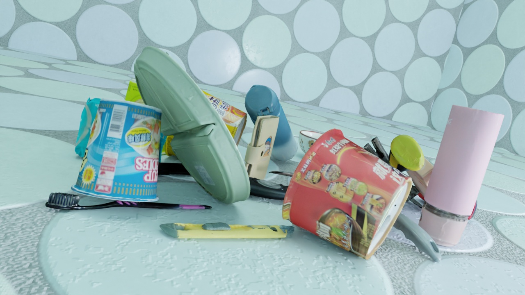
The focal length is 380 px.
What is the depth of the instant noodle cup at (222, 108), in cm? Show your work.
Edges: (167, 136), (241, 135)
Physical size across the line of sight ≈ 13.5 cm
Size in pixels = √((241 - 167)² + (136 - 135)²) = 74 px
Depth = focal length · physical size / size in pixels = 380 · 13.5 / 74 = 69.3 cm
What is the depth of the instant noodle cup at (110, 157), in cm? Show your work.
Edges: (116, 101), (116, 200)
Physical size across the line of sight ≈ 11.7 cm
Size in pixels = 200 - 101 = 99 px
Depth = focal length · physical size / size in pixels = 380 · 11.7 / 99 = 44.9 cm
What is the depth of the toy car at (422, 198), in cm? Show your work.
Edges: (418, 196), (477, 204)
Physical size across the line of sight ≈ 11.2 cm
Size in pixels = √((477 - 418)² + (204 - 196)²) = 60 px
Depth = focal length · physical size / size in pixels = 380 · 11.2 / 60 = 70.9 cm
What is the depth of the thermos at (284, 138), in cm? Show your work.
Edges: (253, 85), (289, 159)
Physical size across the line of sight ≈ 16.4 cm
Size in pixels = √((289 - 253)² + (159 - 85)²) = 82 px
Depth = focal length · physical size / size in pixels = 380 · 16.4 / 82 = 76.0 cm
